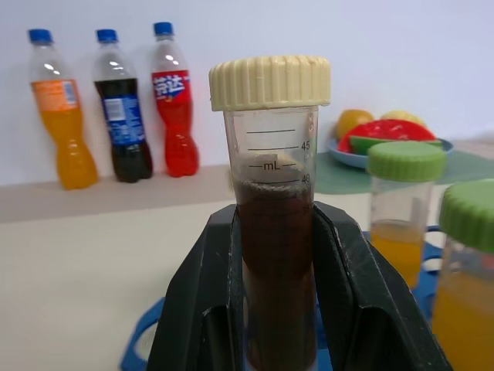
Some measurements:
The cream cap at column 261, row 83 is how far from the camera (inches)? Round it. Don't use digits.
Three inches
